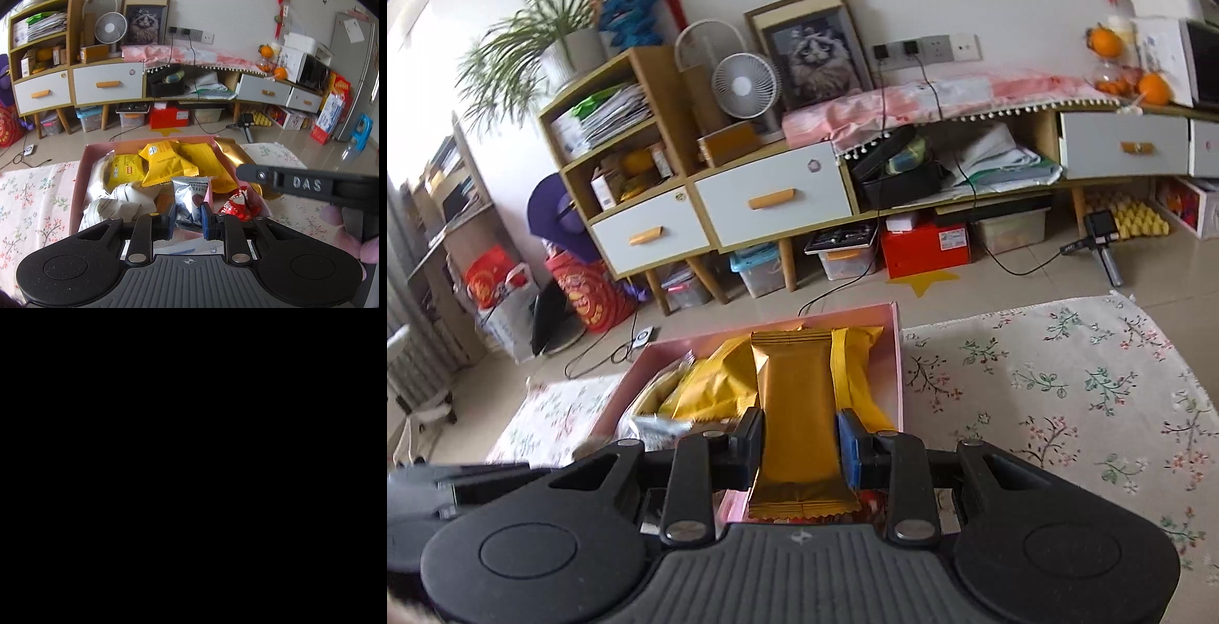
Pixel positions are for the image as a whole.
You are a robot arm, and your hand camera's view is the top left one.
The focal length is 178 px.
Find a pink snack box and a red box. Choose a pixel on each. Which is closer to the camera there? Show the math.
Pink snack box: pixel (80, 170), depth ≈ 22.5 cm
Red box: pixel (169, 116), depth ≈ 100.1 cm
Depths: 22.5 < 100.1
Answer: pink snack box
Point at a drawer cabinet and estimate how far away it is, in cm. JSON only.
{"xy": [75, 85], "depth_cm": 69.0}
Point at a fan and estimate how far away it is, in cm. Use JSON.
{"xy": [110, 26], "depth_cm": 63.8}
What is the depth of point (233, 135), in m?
1.082
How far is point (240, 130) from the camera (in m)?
1.139
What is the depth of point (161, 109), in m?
0.959
